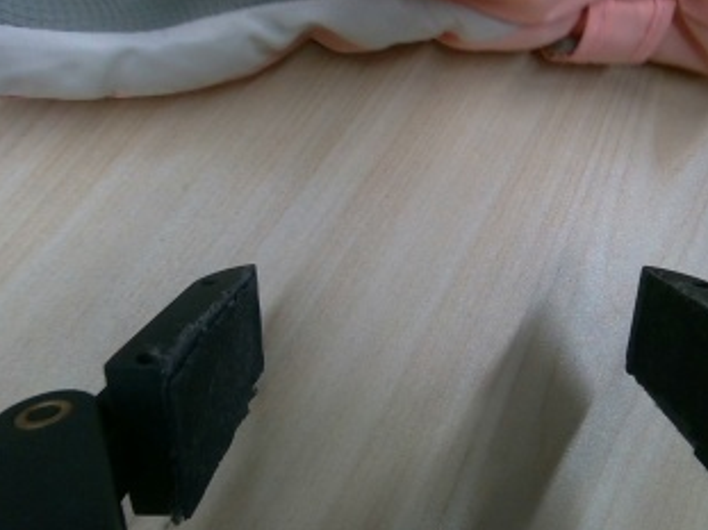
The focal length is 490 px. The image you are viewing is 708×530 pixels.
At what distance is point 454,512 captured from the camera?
101 millimetres

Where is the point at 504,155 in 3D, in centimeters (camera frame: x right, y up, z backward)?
(3.9, 2.8, -12.4)

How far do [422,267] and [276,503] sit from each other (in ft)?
0.193

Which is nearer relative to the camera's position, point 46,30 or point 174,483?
point 174,483

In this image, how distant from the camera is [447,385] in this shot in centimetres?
10.8

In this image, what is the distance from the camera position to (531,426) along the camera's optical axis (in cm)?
10.6

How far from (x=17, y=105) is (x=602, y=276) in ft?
0.478

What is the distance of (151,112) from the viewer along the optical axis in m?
0.124

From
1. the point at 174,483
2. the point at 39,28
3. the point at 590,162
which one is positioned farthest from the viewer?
the point at 590,162

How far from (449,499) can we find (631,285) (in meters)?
0.067

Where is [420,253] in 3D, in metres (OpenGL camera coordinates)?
(0.016, 0.003, -0.116)

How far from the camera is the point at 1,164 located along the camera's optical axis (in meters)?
0.119

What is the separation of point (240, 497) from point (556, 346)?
0.075 metres

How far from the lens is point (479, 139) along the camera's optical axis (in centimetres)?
12.5

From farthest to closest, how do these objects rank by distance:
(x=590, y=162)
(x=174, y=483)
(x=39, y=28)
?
(x=590, y=162)
(x=39, y=28)
(x=174, y=483)

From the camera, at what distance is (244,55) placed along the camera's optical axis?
0.114m

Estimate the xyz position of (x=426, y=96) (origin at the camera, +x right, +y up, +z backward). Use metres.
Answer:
(0.019, 0.044, -0.128)

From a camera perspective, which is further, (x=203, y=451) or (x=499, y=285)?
(x=499, y=285)

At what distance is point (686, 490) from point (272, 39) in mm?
137

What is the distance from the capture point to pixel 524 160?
0.407 ft

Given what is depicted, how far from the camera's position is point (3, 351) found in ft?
0.352

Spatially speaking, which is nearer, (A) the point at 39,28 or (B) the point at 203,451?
(B) the point at 203,451

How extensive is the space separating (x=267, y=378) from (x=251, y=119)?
2.48 inches
